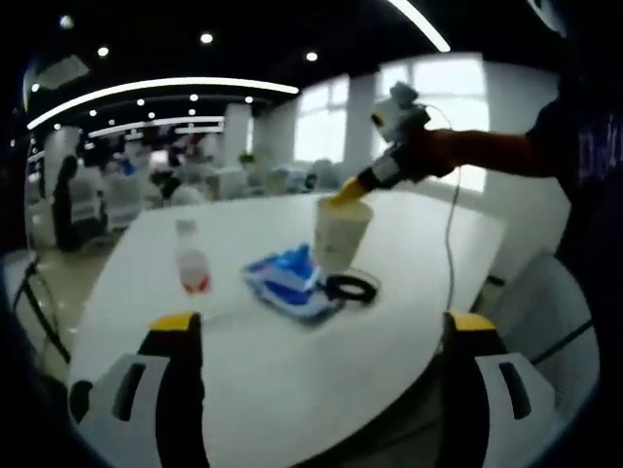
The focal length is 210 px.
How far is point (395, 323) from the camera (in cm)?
32.4
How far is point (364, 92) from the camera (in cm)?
275.5
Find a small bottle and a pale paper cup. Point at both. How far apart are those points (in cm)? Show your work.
Small bottle: at (191, 260), depth ≈ 25.0 cm
Pale paper cup: at (343, 223), depth ≈ 22.6 cm
Gap across the image ≈ 21.4 cm
Depth gap = 25.0 - 22.6 = 2.4 cm
Total distance = sqrt(gap across the image^2 + depth gap^2) = sqrt(21.4^2 + 2.4^2) = 21.5 cm
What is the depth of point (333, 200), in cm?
26.2
